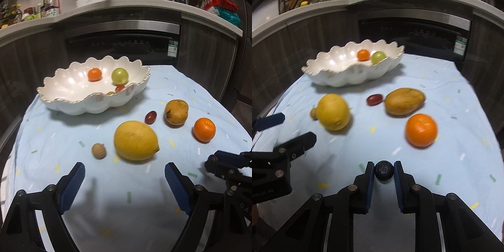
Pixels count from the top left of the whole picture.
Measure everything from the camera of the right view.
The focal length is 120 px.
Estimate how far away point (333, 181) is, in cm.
13.1
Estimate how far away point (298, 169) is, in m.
0.139
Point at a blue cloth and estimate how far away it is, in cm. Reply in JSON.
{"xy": [459, 116], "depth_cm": 18.5}
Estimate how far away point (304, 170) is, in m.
0.138
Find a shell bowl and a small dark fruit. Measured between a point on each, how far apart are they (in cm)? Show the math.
Shell bowl: at (347, 77), depth ~ 20.9 cm
Small dark fruit: at (384, 171), depth ~ 11.2 cm
Offset across the image ~ 16.3 cm
Depth offset = 20.9 - 11.2 = 9.7 cm
Distance = sqrt(offset across the image**2 + depth offset**2) = sqrt(16.3**2 + 9.7**2) = 19.0 cm
